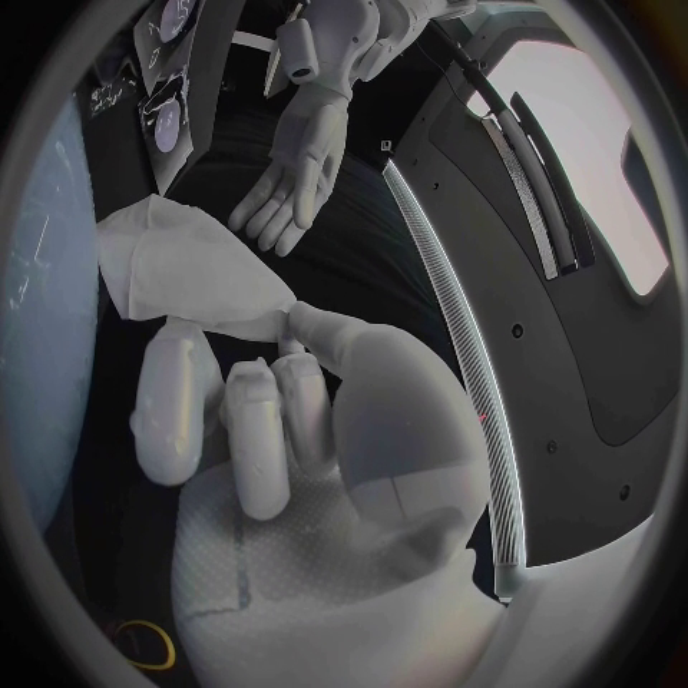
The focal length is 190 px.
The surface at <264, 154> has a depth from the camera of 1.00 m.
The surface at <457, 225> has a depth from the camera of 1.33 m.
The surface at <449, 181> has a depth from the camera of 1.38 m.
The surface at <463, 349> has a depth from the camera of 1.22 m.
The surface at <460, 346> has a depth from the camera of 1.24 m.
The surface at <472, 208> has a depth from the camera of 1.21 m.
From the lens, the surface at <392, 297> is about 1.08 m away.
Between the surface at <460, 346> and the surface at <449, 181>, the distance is 1.25 m.
